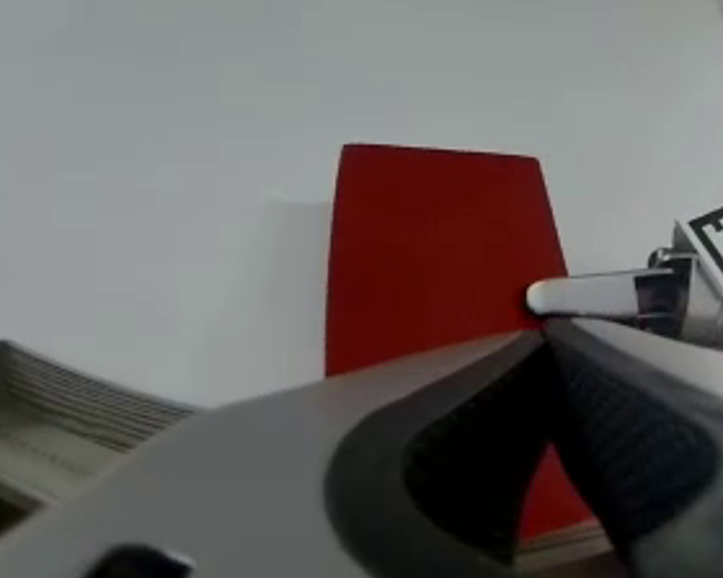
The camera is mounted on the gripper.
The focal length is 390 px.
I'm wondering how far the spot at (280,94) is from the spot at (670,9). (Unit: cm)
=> 66.6
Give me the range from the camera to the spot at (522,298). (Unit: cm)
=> 27.7
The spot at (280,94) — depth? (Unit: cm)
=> 38.0
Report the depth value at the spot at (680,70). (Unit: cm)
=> 39.4
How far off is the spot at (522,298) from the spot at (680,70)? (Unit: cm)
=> 50.0
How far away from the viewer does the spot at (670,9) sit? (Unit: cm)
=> 40.3
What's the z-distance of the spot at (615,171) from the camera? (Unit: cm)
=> 38.0
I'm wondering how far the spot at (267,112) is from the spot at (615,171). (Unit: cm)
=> 39.7
